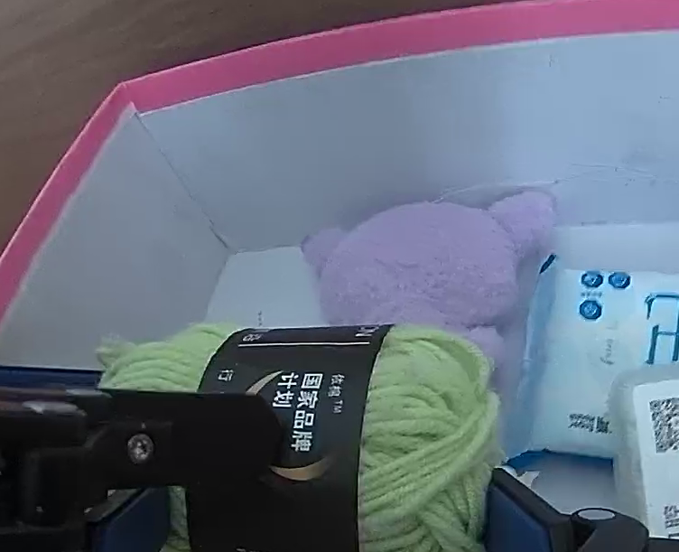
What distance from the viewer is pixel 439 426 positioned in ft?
0.402

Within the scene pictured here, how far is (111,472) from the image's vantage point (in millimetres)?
102

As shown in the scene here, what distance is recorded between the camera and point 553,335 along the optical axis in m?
0.219

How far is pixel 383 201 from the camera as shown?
28.7cm

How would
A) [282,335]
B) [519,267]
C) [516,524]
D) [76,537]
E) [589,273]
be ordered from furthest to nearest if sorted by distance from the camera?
[519,267], [589,273], [282,335], [516,524], [76,537]

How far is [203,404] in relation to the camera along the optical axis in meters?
0.116

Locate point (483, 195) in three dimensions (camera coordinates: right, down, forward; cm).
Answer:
(5.9, -3.4, 27.2)

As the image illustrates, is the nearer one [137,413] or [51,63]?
[137,413]

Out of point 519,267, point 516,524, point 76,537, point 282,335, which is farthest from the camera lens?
point 519,267

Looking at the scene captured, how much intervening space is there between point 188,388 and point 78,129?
8.04 inches

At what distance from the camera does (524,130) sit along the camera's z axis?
244mm

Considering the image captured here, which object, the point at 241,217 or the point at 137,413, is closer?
the point at 137,413

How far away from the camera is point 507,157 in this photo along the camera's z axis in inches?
10.06

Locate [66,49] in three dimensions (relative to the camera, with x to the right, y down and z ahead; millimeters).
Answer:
(-123, -106, 277)

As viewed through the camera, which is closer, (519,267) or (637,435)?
(637,435)

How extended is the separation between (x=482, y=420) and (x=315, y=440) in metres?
0.032

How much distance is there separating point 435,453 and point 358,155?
17.2cm

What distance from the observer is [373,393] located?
0.418ft

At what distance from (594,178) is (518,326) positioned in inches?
2.80

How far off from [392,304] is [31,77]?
208 mm

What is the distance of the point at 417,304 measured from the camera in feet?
0.761

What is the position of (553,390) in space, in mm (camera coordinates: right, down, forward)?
(70, 36, 209)

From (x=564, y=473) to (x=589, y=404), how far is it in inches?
0.94
